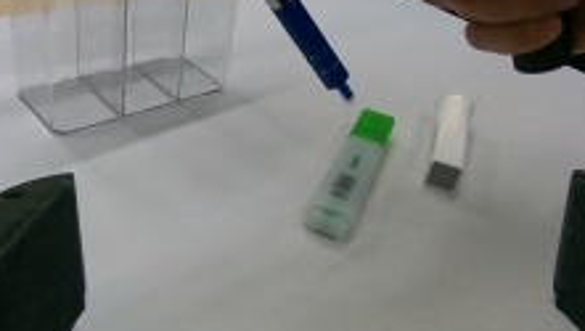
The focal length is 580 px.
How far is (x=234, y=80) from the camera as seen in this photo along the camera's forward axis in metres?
0.421

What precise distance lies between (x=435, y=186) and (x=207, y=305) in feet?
0.563

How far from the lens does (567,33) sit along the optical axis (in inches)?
9.27

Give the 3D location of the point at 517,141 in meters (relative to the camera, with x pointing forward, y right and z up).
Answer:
(0.423, 0.164, 0.017)

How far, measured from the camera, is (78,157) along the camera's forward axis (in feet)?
1.033

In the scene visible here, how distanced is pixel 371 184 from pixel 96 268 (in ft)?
0.550

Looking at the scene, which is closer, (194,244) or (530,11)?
(530,11)

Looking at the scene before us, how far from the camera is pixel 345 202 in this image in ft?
0.990

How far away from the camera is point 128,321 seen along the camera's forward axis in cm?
23.4

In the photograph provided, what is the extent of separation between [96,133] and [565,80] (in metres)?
0.425

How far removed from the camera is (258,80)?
0.428 metres

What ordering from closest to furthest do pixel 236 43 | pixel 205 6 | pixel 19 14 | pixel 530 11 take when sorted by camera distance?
pixel 530 11 < pixel 19 14 < pixel 205 6 < pixel 236 43

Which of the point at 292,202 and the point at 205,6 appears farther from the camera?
the point at 205,6

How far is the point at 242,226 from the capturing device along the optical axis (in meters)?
0.294

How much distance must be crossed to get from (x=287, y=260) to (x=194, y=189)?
0.068 meters

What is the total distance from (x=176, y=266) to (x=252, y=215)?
55 millimetres

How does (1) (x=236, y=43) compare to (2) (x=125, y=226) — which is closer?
(2) (x=125, y=226)

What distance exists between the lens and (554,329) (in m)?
0.278

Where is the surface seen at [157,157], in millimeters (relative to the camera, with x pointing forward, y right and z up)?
(329, -78, 5)

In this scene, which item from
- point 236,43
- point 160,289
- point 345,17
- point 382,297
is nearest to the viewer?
point 160,289

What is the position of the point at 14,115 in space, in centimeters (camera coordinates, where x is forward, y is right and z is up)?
(33.5, -16.5, 3.0)

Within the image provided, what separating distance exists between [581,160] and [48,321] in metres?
0.416

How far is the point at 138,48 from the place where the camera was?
13.06 inches
